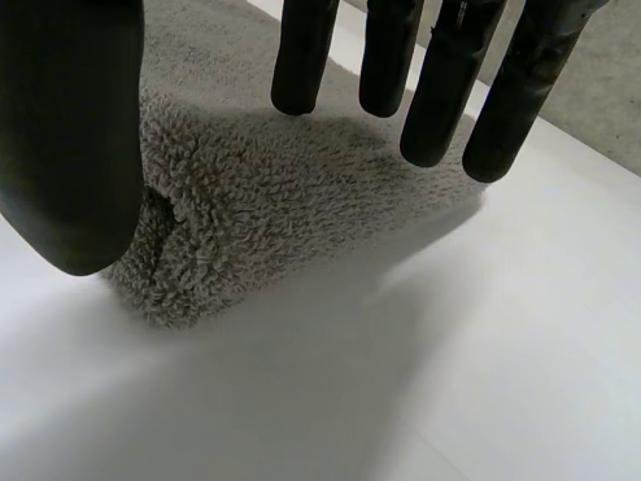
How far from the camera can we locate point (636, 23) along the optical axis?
0.53 meters

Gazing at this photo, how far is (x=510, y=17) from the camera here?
0.59 meters

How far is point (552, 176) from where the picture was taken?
45.2cm

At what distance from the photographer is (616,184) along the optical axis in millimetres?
505

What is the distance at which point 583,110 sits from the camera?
580 mm

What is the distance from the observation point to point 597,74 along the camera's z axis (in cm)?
56.2

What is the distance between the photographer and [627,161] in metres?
0.57

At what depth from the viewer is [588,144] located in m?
0.59

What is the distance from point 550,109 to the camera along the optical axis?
23.52 inches
